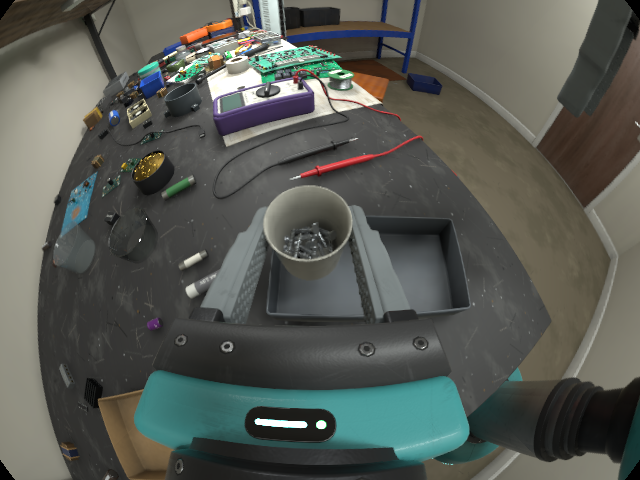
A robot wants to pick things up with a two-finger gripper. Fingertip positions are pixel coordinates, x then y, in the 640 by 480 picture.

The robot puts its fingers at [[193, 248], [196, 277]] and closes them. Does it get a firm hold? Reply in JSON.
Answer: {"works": true}

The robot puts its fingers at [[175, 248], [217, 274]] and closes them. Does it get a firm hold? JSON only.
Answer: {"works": false, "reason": "blocked"}

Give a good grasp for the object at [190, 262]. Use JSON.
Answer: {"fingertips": [[192, 251], [198, 272]]}

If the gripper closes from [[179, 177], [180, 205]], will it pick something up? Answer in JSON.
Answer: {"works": true}

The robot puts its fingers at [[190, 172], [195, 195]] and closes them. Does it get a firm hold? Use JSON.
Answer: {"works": true}

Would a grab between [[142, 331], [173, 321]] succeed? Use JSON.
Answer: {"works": true}

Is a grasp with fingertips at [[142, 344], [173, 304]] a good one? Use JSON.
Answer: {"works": true}

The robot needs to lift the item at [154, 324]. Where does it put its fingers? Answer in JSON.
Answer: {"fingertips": [[154, 312], [160, 338]]}

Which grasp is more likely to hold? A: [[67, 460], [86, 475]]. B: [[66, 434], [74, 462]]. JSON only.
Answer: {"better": "B", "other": "misses"}

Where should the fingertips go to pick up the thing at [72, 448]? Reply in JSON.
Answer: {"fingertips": [[64, 429], [78, 469]]}

